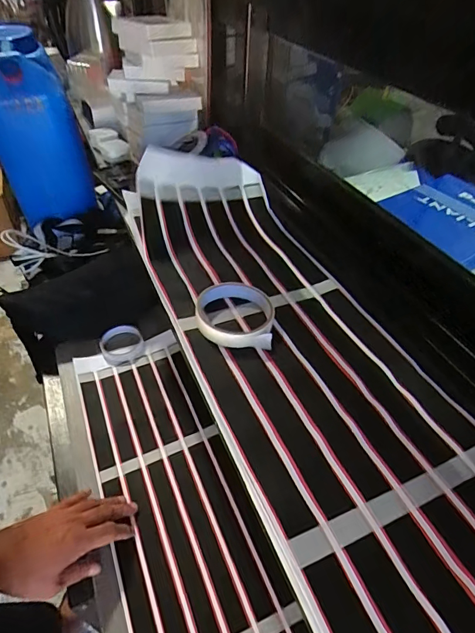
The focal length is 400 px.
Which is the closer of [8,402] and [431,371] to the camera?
[431,371]

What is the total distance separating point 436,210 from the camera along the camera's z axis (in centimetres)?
60.8

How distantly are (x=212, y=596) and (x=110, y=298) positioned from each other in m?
0.524

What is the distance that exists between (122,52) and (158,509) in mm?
748

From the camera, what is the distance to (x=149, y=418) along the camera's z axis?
688 millimetres

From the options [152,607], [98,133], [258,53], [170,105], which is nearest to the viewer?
[152,607]

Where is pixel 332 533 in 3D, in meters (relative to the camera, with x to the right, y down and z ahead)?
(0.068, 0.156, 0.287)

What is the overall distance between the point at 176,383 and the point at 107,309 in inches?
8.15

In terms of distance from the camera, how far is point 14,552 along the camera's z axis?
0.444 m

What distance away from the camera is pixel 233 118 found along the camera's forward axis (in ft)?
2.359

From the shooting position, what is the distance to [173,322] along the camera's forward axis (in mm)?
427

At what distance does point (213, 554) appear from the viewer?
1.821 ft

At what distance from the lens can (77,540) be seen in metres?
0.488

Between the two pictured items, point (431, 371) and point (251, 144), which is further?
point (251, 144)

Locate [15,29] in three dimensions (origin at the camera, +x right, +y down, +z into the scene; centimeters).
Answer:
(-50.6, -65.5, 90.9)

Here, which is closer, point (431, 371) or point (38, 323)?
point (431, 371)

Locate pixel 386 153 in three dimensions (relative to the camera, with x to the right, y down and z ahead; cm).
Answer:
(25.7, -28.1, 68.6)

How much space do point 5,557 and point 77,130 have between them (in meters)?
0.937

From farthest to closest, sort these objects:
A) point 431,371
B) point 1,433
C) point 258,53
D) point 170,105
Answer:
1. point 1,433
2. point 170,105
3. point 258,53
4. point 431,371

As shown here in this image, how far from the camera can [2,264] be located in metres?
2.300

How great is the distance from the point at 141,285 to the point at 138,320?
0.293ft

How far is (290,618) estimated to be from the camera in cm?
48.6

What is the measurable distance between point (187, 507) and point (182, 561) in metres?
0.071
